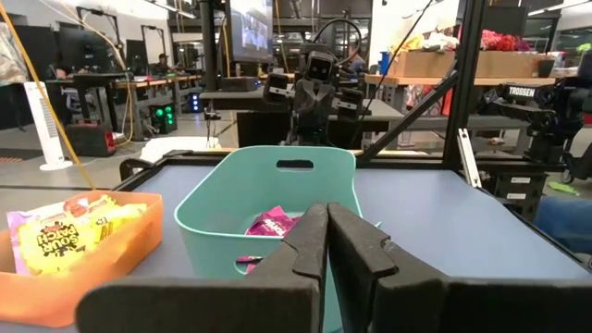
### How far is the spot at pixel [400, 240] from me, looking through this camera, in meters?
Roughly 0.451 m

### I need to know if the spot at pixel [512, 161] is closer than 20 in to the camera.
Nope

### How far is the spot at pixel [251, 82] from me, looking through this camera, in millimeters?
Roughly 1223 mm

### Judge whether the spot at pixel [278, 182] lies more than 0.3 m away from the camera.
Yep

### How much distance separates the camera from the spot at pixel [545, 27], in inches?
Roughly 176.5 in

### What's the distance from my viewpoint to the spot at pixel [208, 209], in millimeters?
Roughly 350 mm

